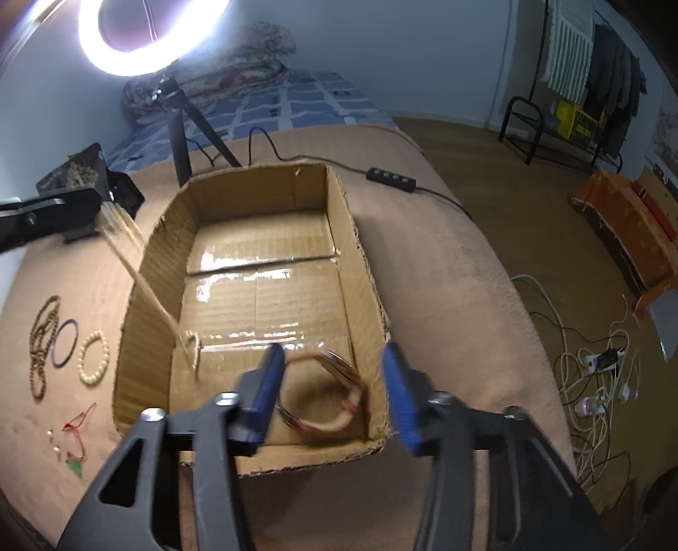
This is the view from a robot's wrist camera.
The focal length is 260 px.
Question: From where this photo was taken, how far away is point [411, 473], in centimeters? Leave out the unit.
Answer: 14.2

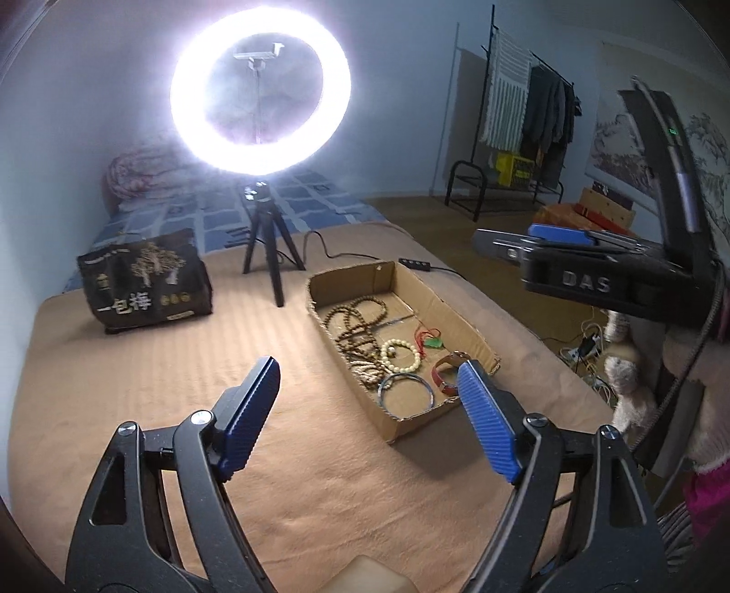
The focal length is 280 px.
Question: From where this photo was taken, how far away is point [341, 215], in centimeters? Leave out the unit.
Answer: 82.4

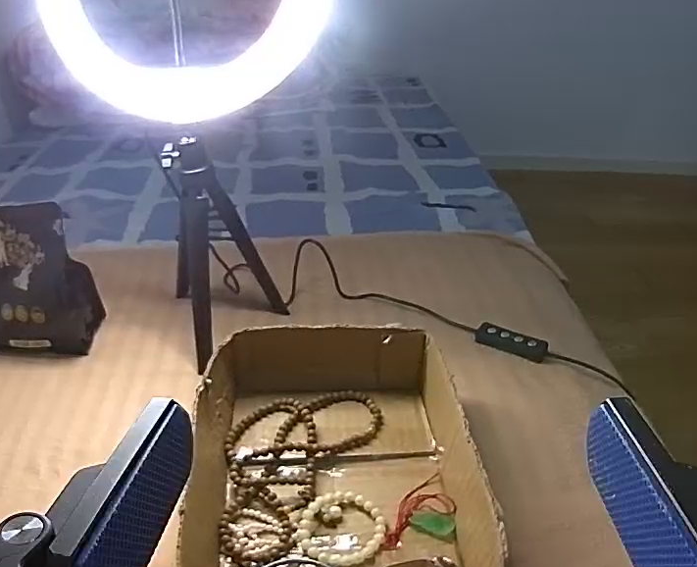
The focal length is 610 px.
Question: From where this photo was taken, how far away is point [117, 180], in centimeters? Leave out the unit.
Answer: 92.9

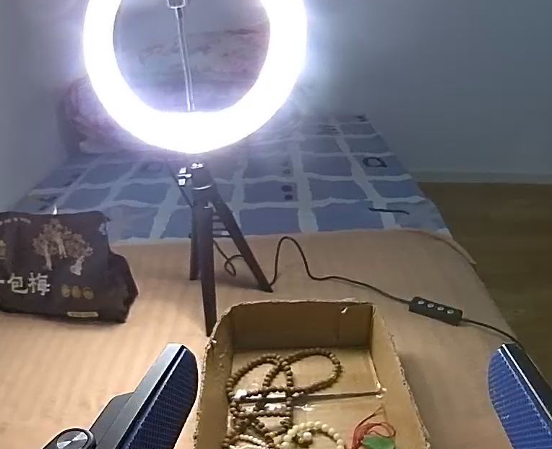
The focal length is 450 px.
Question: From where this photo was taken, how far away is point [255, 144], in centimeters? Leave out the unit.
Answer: 128.8

